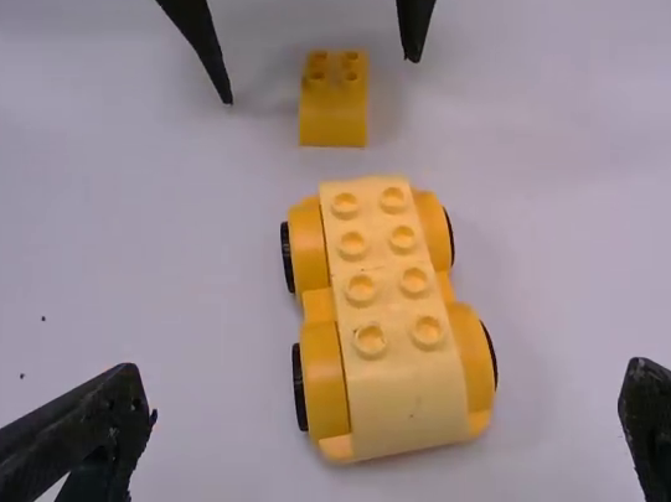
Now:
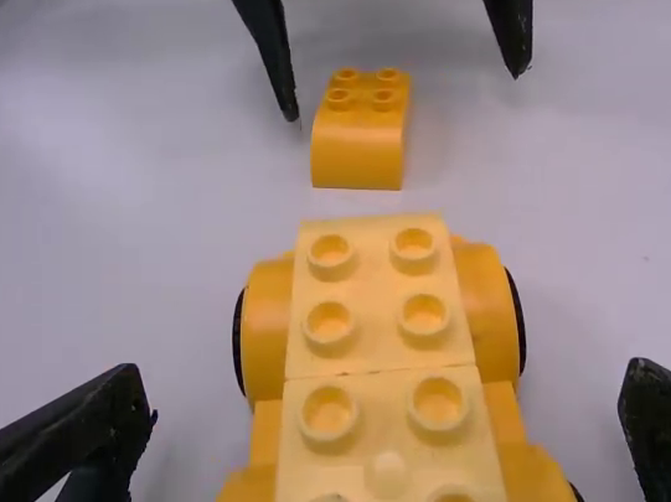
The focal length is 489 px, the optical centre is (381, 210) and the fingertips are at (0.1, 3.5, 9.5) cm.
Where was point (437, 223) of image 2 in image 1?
[404, 183]
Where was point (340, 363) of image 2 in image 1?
[361, 264]
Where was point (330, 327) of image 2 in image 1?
[353, 245]
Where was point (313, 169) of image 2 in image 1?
[301, 133]
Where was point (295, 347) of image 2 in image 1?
[333, 257]
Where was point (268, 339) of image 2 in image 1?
[309, 254]
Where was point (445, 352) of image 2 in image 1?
[416, 255]
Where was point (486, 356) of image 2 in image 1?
[434, 257]
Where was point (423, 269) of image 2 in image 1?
[399, 211]
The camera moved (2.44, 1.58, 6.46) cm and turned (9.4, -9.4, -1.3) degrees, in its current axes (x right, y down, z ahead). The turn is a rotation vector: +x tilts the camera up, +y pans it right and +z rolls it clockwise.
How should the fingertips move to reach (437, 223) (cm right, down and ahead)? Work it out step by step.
Same point in image 1: (404, 183)
Lens distortion: small
Corrected for the turn = (404, 183) rotated by (-9.4, 9.4, 1.3) degrees = (486, 265)
Disparity in x = 486 - 437 = 49 px
Pixels from centre = 486 - 381 = 105 px
Depth = (focal length * move right - pixels from centre * move ahead) / disparity = (489 * 2.44 - 105 * 6.46) / 49 = (1193.16 - 678.3) / 49 = 514.86 / 49 = 10.5 cm
Right of the camera = (x - centre x) * depth / focal length = (437 - 381) * 10.5 / 489 = 1.2 cm
Down from the camera = (y - centre y) * depth / focal length = (223 - 210) * 10.5 / 489 = 0.3 cm
Offset = (right, down, depth) - fingertips = (1.2, 0.3, 10.5) - (0.1, 3.5, 9.5) = (1.1, -3.2, 1.0) cm
Would closing now pinch that exact spot? no
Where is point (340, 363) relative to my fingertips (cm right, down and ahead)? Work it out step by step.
Same point in image 1: (361, 264)
Lens distortion: small
Corrected for the turn = (361, 264) rotated by (-9.4, 9.4, 1.3) degrees = (440, 349)
Disparity in x = 440 - 340 = 100 px
Pixels from centre = 440 - 381 = 59 px
Depth = (focal length * move right - pixels from centre * move ahead) / disparity = (489 * 2.44 - 59 * 6.46) / 100 = (1193.16 - 381.14) / 100 = 812.02 / 100 = 8.1 cm
Right of the camera = (x - centre x) * depth / focal length = (340 - 381) * 8.1 / 489 = -0.7 cm
Down from the camera = (y - centre y) * depth / focal length = (363 - 210) * 8.1 / 489 = 2.5 cm
Offset = (right, down, depth) - fingertips = (-0.7, 2.5, 8.1) - (0.1, 3.5, 9.5) = (-0.8, -1.0, -1.4) cm
Would closing now pinch that exact spot? maybe
